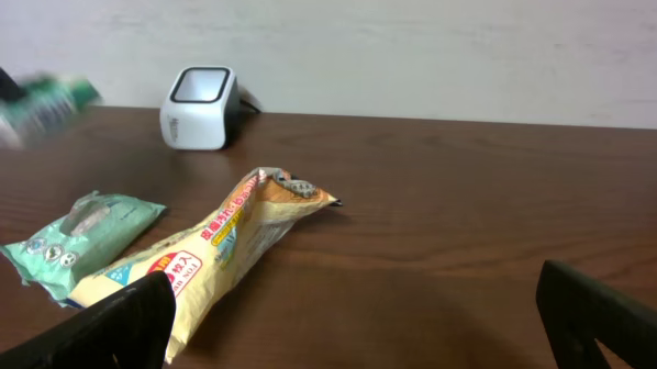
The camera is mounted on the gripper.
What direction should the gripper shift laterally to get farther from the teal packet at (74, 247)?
Right.

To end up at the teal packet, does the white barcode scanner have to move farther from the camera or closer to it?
Closer.

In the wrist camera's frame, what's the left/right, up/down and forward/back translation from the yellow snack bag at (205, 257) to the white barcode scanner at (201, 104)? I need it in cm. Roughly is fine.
Left by 10 centimeters; up by 14 centimeters; forward by 24 centimeters.

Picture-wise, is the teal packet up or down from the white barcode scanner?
Down.

